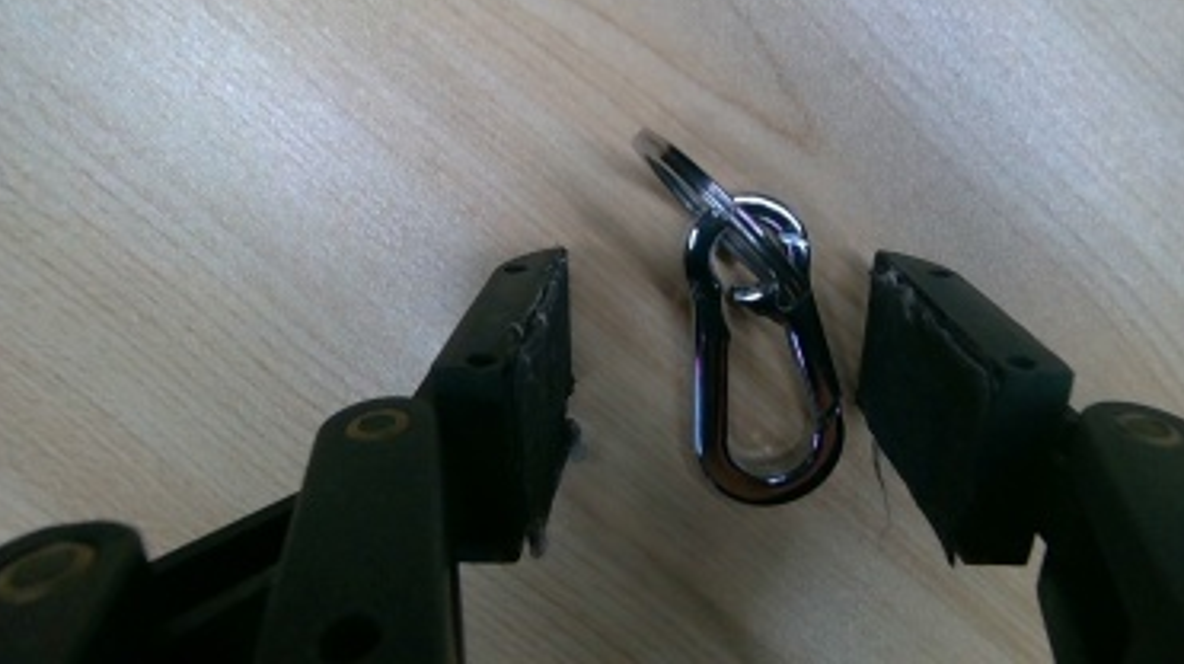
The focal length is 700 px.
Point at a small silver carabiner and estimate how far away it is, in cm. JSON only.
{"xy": [751, 225], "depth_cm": 10.4}
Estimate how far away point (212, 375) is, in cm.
10.8
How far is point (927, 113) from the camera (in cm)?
10.4
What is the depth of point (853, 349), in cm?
11.1
